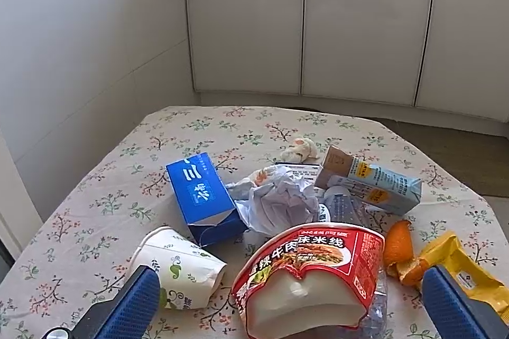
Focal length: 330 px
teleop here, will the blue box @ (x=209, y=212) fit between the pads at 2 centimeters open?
No.
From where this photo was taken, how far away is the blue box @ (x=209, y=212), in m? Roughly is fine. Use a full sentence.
The blue box @ (x=209, y=212) lies at roughly 0.33 meters from the camera.
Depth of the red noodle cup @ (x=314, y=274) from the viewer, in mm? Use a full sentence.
In this image, the depth of the red noodle cup @ (x=314, y=274) is roughly 212 millimeters.
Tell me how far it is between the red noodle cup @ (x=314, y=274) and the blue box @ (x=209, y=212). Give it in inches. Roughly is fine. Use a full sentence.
A straight line from the red noodle cup @ (x=314, y=274) to the blue box @ (x=209, y=212) would be 6 inches long.
